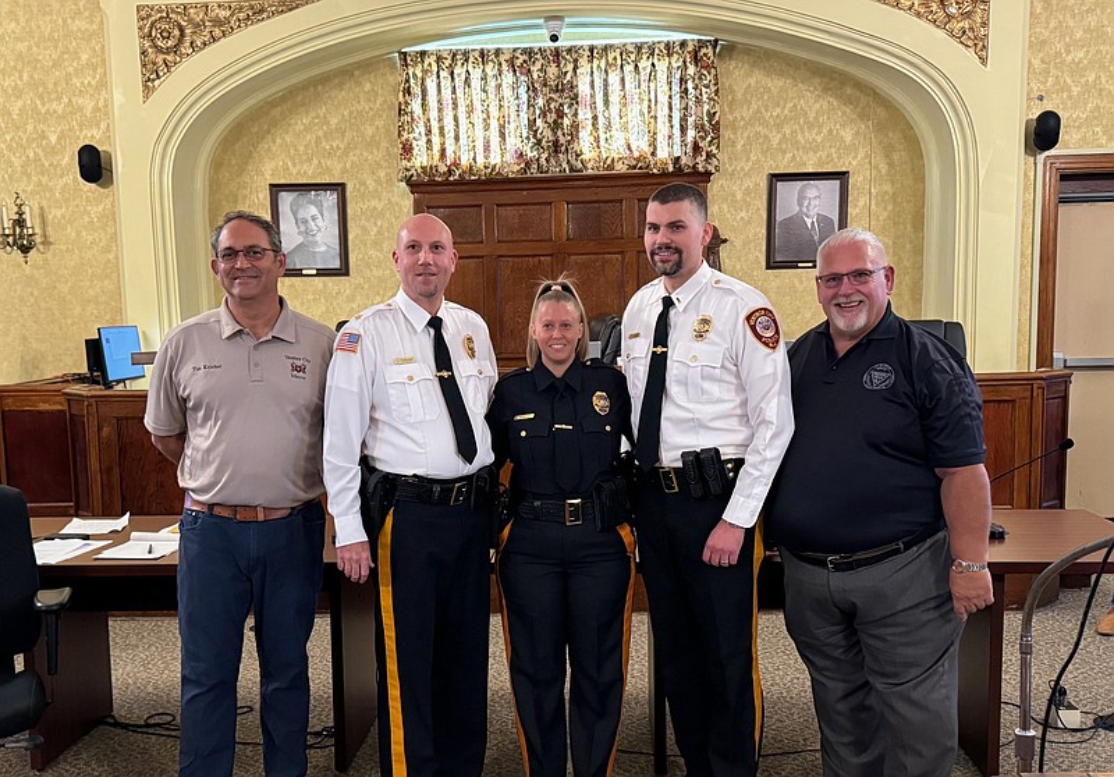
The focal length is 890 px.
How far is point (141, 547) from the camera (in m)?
2.834
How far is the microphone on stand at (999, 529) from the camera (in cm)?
279.1
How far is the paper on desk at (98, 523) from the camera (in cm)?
314.3
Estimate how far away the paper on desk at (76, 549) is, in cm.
282.0
